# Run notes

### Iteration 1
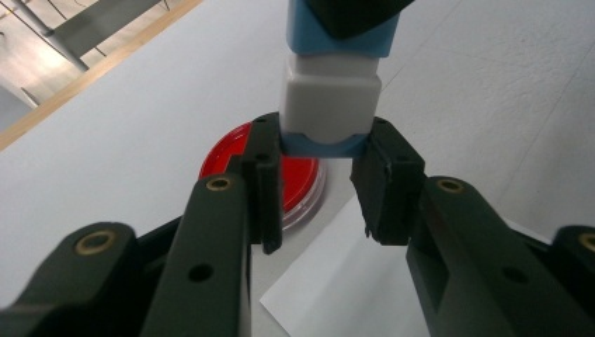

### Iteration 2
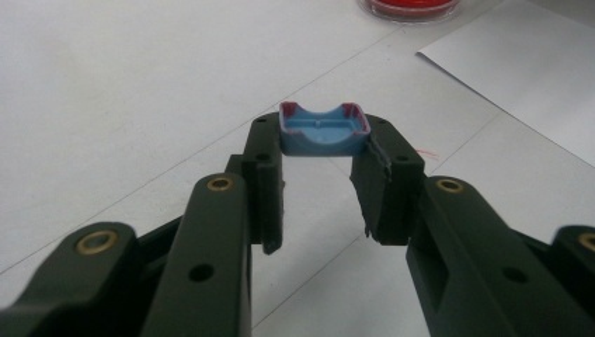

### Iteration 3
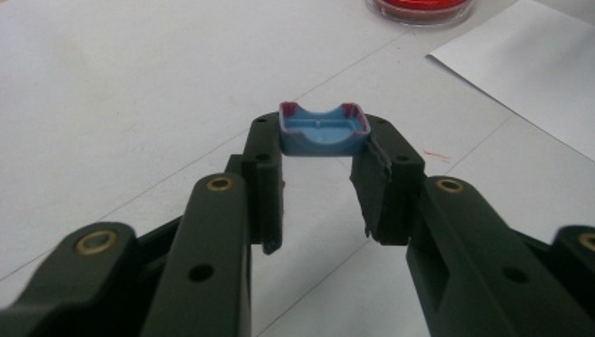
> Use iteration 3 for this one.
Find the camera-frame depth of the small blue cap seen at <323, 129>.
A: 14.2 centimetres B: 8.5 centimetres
B: 8.5 centimetres

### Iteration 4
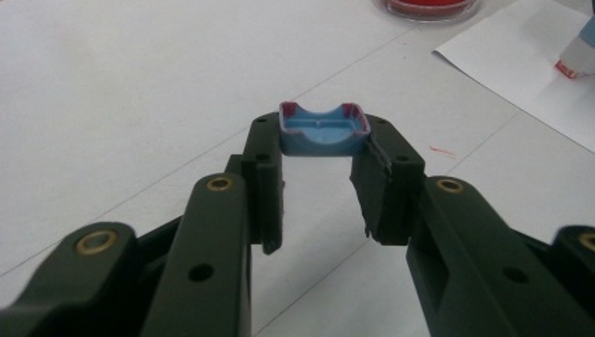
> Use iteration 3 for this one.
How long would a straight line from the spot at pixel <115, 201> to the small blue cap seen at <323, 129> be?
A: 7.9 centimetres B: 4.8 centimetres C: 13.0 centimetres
C: 13.0 centimetres

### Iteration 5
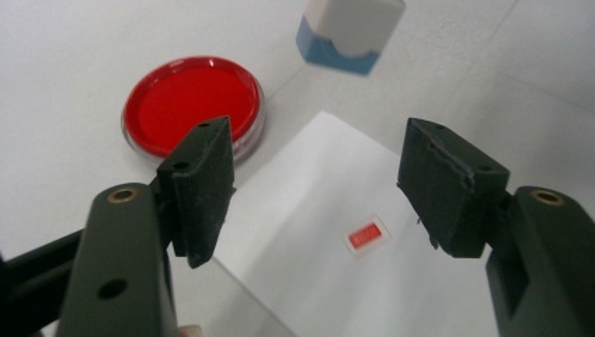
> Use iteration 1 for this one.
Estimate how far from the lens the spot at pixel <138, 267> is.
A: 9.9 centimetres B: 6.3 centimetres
B: 6.3 centimetres
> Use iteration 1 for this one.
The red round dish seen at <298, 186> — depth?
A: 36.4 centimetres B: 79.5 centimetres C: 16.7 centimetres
C: 16.7 centimetres
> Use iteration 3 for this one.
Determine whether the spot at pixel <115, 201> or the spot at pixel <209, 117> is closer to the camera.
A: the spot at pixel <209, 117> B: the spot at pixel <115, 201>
B: the spot at pixel <115, 201>
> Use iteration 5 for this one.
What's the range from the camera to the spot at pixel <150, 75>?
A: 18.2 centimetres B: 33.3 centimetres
A: 18.2 centimetres
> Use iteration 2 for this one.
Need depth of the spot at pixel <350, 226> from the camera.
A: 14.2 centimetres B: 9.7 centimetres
A: 14.2 centimetres
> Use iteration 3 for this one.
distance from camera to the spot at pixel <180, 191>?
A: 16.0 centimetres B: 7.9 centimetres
A: 16.0 centimetres
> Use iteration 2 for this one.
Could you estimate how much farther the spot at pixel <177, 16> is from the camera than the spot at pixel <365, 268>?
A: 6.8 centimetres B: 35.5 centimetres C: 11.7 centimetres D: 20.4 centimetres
C: 11.7 centimetres
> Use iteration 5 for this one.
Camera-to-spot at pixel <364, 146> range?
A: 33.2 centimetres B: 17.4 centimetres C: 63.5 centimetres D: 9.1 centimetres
B: 17.4 centimetres
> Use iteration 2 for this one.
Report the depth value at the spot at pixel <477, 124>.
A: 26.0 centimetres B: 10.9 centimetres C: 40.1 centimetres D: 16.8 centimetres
D: 16.8 centimetres
